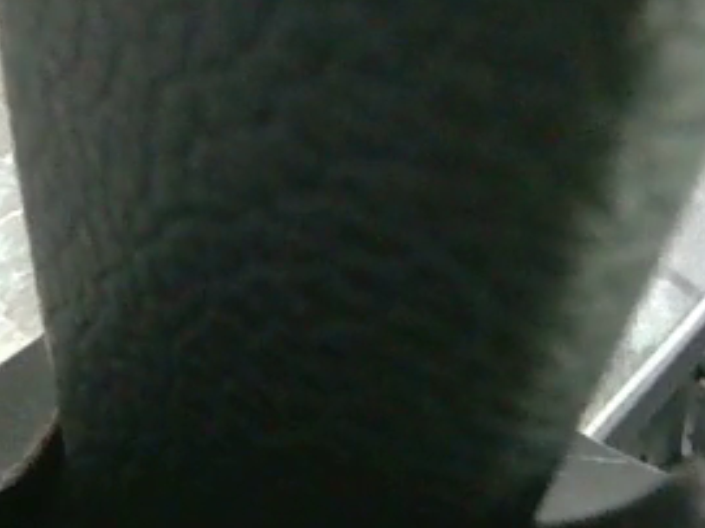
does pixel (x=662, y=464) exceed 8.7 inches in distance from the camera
yes
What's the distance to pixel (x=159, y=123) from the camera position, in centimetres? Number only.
5.7
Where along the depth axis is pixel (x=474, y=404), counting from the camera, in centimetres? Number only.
6.3
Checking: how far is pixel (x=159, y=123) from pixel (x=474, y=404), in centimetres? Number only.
2.5
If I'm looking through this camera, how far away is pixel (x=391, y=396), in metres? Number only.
0.063
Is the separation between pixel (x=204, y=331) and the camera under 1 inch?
no
